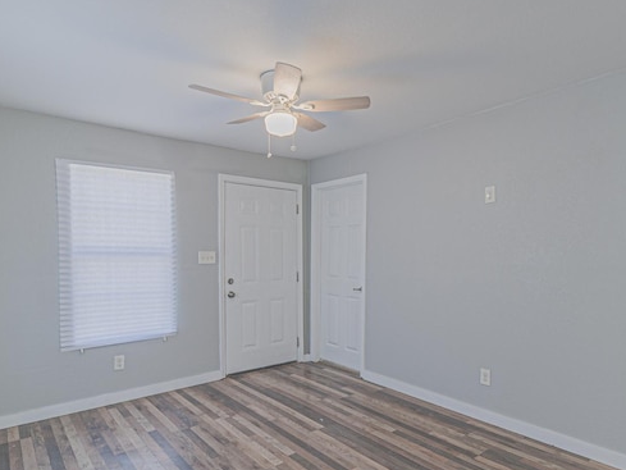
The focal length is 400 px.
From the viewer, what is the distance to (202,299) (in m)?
4.02

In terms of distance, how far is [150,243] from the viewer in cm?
372

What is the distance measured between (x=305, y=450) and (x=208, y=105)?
2.56 m

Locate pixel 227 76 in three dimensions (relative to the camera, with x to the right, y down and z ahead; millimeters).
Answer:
(-532, -986, 2515)

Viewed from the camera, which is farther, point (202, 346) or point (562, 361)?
point (202, 346)

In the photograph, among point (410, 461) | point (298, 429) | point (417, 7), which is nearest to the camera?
point (417, 7)

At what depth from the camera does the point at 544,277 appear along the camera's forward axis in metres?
2.72

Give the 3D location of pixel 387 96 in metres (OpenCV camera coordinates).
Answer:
(0.53, -0.97, 2.82)

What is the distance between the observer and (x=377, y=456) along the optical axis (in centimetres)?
253

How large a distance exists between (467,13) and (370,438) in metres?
2.67

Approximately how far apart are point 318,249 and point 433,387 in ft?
6.78

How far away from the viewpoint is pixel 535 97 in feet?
9.16

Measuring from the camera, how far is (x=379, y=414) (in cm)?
318

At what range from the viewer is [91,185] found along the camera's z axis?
343cm

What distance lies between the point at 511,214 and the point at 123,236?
128 inches

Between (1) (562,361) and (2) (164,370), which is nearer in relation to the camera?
(1) (562,361)

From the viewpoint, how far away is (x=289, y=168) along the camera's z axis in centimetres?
475

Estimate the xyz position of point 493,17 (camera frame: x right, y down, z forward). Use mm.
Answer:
(853, -1023, 1885)

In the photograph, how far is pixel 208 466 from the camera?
8.01 feet

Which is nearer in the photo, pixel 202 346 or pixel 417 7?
pixel 417 7

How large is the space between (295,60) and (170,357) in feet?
9.66

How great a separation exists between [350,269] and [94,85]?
2.89 metres

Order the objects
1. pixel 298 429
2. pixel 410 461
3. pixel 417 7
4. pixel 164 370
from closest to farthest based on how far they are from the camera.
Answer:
1. pixel 417 7
2. pixel 410 461
3. pixel 298 429
4. pixel 164 370
